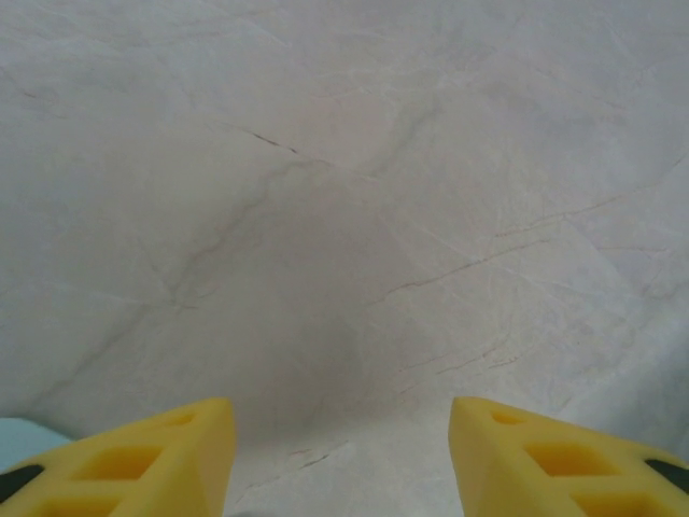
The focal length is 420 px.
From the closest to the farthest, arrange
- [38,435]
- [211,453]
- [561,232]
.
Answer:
[211,453]
[38,435]
[561,232]

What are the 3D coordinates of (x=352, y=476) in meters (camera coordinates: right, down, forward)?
(0.005, 0.071, 0.137)

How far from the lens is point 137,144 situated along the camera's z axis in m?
0.158

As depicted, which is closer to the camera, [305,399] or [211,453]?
[211,453]

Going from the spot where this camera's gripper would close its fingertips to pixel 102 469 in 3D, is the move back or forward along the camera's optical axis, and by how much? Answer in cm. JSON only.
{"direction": "back", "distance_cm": 2.4}

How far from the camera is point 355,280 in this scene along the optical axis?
0.151 meters

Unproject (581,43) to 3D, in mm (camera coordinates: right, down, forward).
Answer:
(105, -93, 180)

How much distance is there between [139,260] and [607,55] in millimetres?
208

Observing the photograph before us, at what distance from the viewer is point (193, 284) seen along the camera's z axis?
148mm

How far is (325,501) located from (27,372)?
0.350 ft

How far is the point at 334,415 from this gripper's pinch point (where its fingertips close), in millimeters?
51

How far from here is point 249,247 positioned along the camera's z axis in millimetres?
152

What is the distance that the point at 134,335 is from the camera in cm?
14.3

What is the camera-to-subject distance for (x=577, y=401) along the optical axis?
5.78 inches

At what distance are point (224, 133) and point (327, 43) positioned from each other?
57 mm

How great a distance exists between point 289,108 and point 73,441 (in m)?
0.138

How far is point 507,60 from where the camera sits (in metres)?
0.176

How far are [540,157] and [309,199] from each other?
3.67 inches

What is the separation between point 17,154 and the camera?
15.4cm

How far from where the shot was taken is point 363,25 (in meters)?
0.175

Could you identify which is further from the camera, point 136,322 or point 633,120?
point 633,120

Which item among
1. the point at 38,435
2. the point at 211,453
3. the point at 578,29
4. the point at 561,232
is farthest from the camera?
the point at 578,29

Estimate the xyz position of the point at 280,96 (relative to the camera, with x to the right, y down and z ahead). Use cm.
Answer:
(-2.3, -6.4, 16.6)

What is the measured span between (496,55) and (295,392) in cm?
15.7

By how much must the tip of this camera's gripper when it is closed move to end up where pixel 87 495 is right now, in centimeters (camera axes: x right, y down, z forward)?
(-3.5, -0.3, -3.5)

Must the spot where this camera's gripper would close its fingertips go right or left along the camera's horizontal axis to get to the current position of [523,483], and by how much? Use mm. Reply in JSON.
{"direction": "right", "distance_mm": 25}

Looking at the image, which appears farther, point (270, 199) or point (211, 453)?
point (270, 199)
